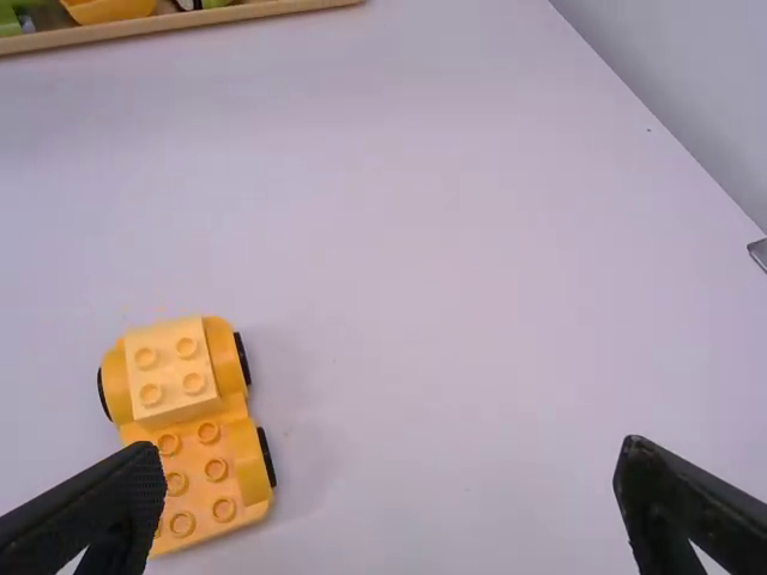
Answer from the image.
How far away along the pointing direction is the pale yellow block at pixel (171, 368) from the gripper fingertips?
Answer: Approx. 8.8 cm
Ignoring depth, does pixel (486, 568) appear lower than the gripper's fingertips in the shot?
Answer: Yes
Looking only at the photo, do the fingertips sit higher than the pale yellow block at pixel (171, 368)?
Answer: No
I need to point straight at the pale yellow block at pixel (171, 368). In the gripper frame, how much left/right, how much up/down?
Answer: Left by 8.8 cm and down by 3.8 cm
